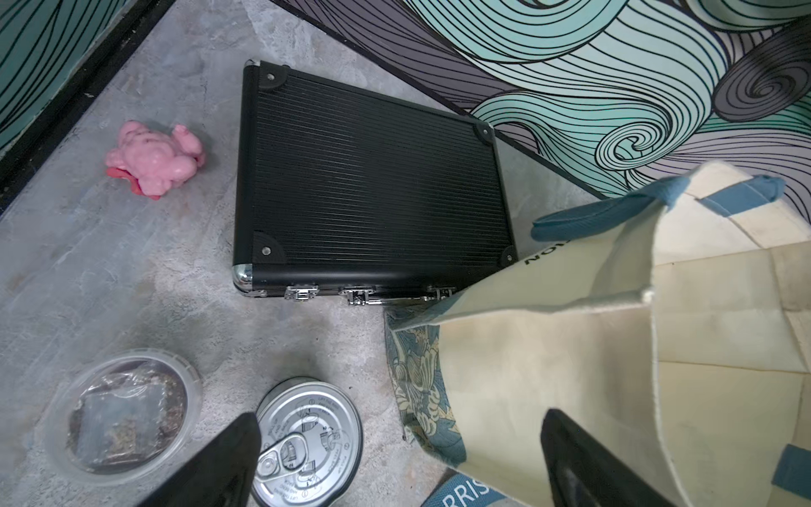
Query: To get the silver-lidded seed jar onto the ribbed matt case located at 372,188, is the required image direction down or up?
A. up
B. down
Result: A
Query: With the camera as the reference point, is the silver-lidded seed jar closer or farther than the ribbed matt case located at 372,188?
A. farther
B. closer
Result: B
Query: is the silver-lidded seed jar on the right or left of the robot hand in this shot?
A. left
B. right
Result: A
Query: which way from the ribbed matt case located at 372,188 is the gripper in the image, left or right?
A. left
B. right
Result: B
